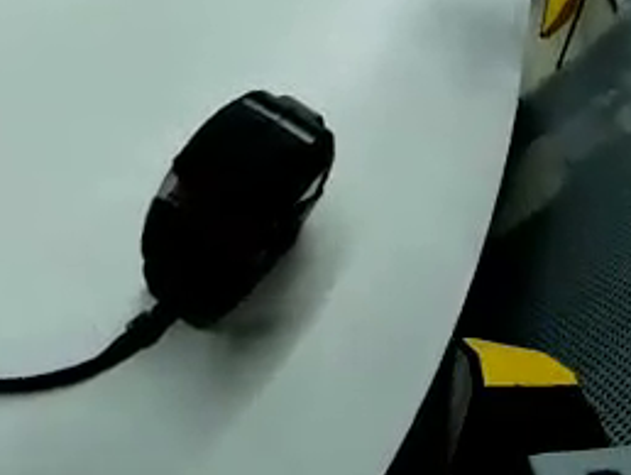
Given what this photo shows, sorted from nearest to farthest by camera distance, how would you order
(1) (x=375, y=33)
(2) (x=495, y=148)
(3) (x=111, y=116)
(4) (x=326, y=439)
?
(4) (x=326, y=439) < (3) (x=111, y=116) < (2) (x=495, y=148) < (1) (x=375, y=33)

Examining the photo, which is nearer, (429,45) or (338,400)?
(338,400)

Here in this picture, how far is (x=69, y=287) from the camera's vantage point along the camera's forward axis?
21.1 cm

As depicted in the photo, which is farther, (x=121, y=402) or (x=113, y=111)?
(x=113, y=111)

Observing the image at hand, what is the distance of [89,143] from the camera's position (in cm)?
26.0

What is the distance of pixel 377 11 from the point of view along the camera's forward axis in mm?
457

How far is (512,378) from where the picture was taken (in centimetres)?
10.6

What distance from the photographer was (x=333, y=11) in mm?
431

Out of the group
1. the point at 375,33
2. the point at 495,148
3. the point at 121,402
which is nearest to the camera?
the point at 121,402

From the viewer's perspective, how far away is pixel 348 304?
258mm

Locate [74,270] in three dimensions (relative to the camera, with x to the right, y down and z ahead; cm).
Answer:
(-10.6, 1.8, 21.7)

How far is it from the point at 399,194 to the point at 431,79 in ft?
0.472

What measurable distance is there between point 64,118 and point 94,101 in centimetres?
2.3

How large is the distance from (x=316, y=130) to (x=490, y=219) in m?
0.189

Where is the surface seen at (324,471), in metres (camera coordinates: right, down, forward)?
(0.009, 0.099, 0.206)

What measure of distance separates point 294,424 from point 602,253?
185mm

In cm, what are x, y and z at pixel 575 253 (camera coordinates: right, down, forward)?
(15.6, 1.8, 28.2)

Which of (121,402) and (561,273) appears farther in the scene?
(561,273)

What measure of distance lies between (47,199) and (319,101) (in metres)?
0.191

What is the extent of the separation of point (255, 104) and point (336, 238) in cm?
11.4

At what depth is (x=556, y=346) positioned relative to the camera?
24.7 cm

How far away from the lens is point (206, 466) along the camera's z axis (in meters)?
0.189

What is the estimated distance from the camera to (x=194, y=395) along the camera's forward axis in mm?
205
